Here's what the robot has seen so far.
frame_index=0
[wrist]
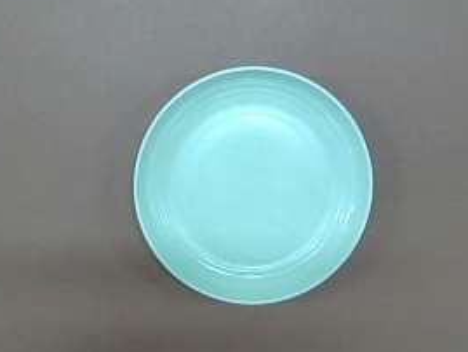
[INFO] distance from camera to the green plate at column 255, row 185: 578 millimeters.
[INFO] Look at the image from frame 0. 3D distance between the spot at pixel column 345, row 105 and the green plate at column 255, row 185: 102 millimeters.
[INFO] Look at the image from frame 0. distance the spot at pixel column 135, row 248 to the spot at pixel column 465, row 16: 342 millimeters.
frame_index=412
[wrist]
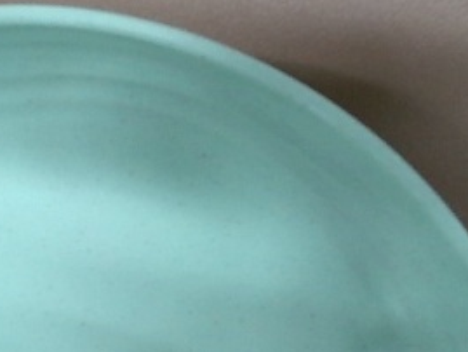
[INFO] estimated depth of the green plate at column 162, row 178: 141 millimeters.
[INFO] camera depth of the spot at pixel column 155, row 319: 151 millimeters.
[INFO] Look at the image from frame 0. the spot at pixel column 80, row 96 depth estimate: 567 millimeters.
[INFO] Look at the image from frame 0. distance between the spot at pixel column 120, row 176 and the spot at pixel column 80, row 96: 75 millimeters.
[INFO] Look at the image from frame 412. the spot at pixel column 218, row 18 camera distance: 138 millimeters.
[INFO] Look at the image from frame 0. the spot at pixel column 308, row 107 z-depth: 567 millimeters.
